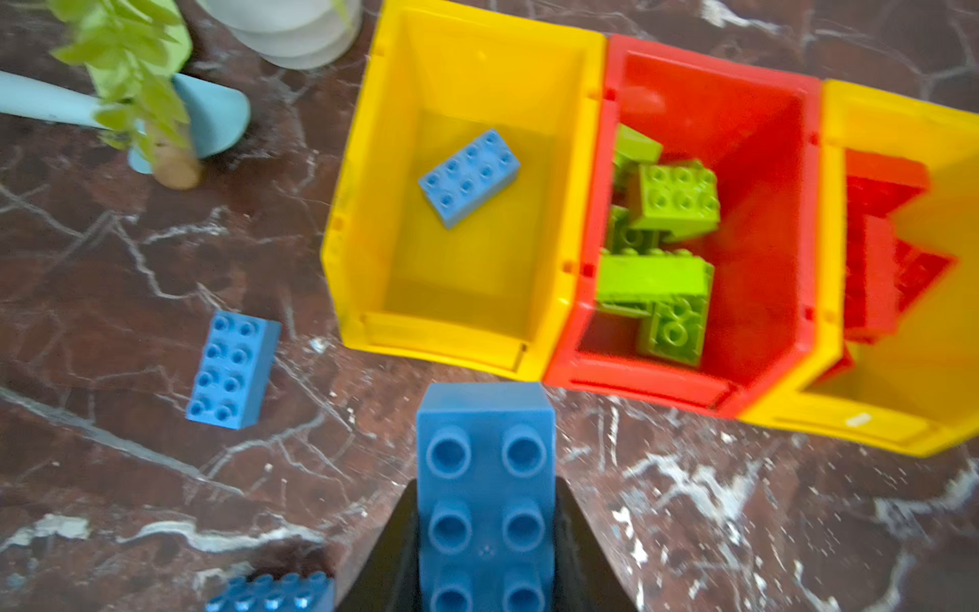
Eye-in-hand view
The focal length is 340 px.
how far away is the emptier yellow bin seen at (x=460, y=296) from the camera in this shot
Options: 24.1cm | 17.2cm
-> 24.1cm
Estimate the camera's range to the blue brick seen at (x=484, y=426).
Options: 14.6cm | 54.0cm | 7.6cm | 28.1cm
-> 7.6cm
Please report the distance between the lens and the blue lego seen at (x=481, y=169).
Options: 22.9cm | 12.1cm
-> 22.9cm
